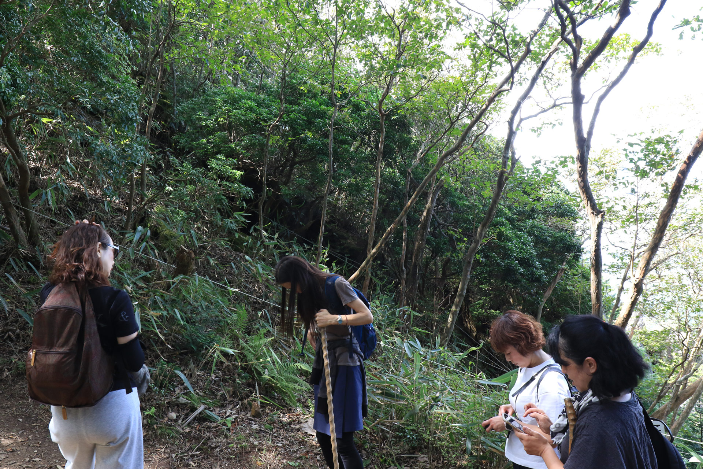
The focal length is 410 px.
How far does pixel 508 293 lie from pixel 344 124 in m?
6.28

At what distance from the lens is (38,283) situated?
4.47 metres

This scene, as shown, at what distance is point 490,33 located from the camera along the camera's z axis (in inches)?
231

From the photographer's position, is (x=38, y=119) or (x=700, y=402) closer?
(x=38, y=119)

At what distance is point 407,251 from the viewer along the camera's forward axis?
10.7 metres

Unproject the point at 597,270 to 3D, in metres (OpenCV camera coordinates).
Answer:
(2.79, 0.41, 4.59)

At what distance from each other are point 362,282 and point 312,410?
199 inches

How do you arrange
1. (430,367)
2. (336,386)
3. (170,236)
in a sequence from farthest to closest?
1. (170,236)
2. (430,367)
3. (336,386)

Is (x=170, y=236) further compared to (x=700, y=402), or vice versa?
(x=700, y=402)

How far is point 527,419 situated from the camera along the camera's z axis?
1.96m

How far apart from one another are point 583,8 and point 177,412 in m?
6.19

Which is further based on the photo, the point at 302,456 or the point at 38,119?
the point at 38,119

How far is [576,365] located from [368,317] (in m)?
1.17

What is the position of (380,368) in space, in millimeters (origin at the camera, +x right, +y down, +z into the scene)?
(330, 1493, 4539)

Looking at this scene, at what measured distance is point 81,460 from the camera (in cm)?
177

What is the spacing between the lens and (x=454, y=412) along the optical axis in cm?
349

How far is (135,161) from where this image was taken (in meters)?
4.48

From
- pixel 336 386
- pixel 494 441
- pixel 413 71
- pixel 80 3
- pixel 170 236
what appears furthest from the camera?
pixel 413 71

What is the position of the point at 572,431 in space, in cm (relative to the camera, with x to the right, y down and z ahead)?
(75, 67, 138)

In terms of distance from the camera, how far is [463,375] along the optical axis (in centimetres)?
484

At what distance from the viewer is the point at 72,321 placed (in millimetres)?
1645

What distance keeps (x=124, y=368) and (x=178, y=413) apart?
86.4 inches

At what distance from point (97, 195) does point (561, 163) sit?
7155 millimetres
